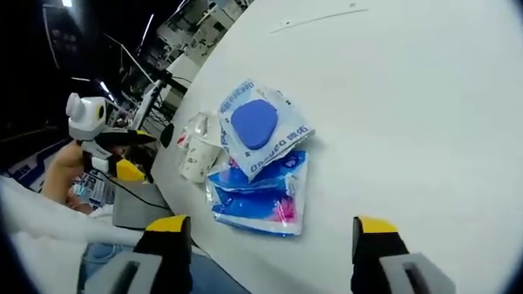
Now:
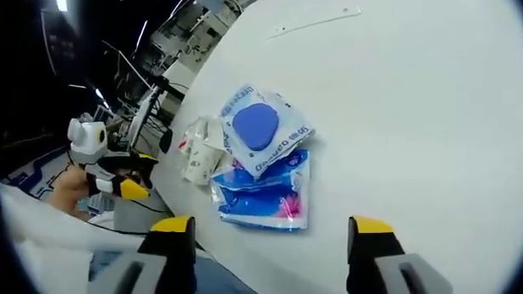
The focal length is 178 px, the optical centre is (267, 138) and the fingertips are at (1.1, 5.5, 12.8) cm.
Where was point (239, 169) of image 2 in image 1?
[234, 168]
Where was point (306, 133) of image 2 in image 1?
[305, 133]
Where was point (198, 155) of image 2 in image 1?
[195, 152]
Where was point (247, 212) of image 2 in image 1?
[241, 213]
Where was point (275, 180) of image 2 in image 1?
[269, 182]
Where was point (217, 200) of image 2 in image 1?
[212, 199]
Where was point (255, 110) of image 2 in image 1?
[255, 107]
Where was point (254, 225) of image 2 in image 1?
[247, 228]
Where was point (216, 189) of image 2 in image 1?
[210, 188]
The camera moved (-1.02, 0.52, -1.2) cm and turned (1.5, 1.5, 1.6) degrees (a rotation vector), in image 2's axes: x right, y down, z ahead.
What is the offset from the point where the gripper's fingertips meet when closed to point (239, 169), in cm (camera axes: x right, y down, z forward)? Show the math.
In image 1: (234, 168)
Lens distortion: small
Without the rotation = (234, 168) rotated by (-1.5, -1.5, -1.6) degrees = (230, 174)
Parallax in x = 230 − 239 = -9 px, too small to triangulate
Depth ≈ 26.9 cm
Right of the camera ≈ -4.4 cm
Down from the camera ≈ 4.9 cm
From the fingertips = (right, down, depth) − fingertips = (-4.4, 4.9, 26.9) − (1.1, 5.5, 12.8) = (-5.5, -0.6, 14.1) cm
Is that point where the fingertips would close? no
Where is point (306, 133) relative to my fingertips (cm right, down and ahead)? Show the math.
In image 1: (305, 133)
Lens distortion: small
Without the rotation = (305, 133) rotated by (-1.5, -1.5, -1.6) degrees = (300, 137)
Parallax in x = 300 − 306 = -6 px, too small to triangulate
Depth ≈ 22.8 cm
Right of the camera = (x − centre x) × depth / focal length = (306 − 267) × 22.8 / 178 = 5.0 cm
Down from the camera = (y − centre y) × depth / focal length = (133 − 138) × 22.8 / 178 = -0.6 cm
From the fingertips = (right, down, depth) − fingertips = (5.0, -0.6, 22.8) − (1.1, 5.5, 12.8) = (3.9, -6.1, 10.0) cm
Is that point where the fingertips would close? no
